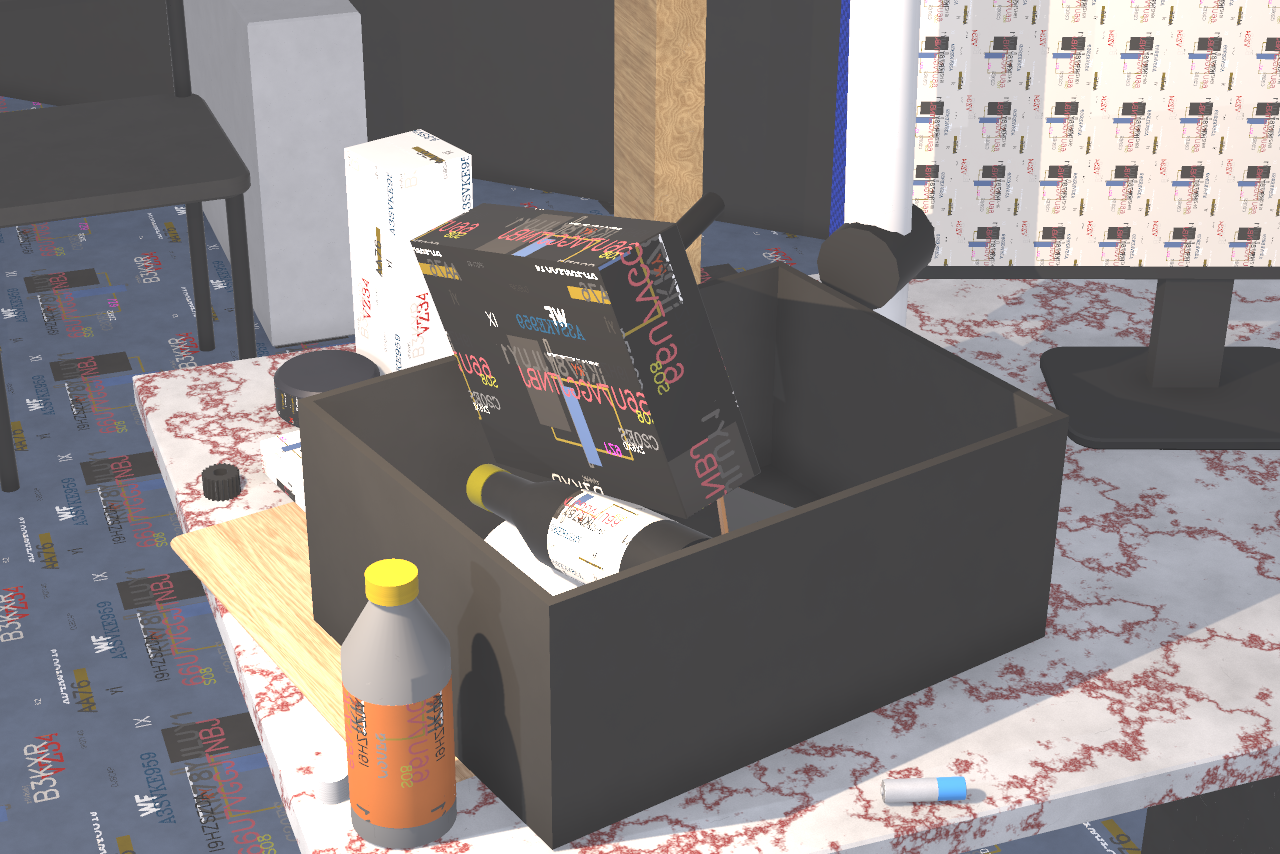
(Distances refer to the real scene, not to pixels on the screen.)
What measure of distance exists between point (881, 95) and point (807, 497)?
12.16 inches

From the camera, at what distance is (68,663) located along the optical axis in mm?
2949

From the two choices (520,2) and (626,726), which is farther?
(520,2)

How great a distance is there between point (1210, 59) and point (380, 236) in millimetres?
655

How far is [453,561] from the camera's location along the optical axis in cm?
129.8

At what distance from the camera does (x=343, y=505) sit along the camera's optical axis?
1412 millimetres

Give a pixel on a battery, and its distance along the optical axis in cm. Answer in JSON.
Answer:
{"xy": [923, 789], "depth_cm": 133.0}

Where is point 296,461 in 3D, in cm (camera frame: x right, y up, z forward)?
(-25.8, -2.6, 164.8)

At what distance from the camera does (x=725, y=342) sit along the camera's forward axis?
1622 millimetres

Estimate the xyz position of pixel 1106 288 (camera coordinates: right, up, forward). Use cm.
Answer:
(42.7, 12.7, 200.9)

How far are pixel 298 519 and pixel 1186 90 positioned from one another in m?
0.748

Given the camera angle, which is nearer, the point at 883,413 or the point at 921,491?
the point at 921,491

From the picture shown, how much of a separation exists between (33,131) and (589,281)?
239.5 cm

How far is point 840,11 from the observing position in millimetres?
4026

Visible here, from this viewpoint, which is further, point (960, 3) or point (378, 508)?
point (960, 3)

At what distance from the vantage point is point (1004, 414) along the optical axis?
1.458 m

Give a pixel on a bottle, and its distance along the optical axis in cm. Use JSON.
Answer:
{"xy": [398, 714], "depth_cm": 124.7}

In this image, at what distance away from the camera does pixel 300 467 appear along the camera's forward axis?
64.55 inches

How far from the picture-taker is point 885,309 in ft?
5.347
